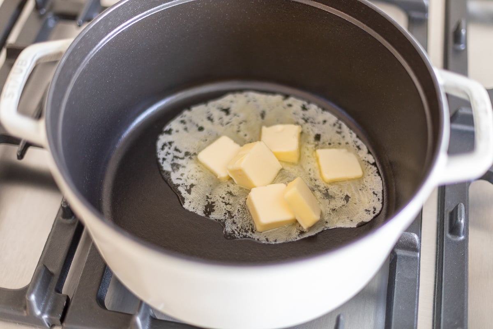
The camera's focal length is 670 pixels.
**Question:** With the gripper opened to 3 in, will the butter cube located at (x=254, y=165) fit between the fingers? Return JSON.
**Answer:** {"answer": true}

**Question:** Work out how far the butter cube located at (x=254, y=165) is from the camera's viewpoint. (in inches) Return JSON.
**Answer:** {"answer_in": 16.8}

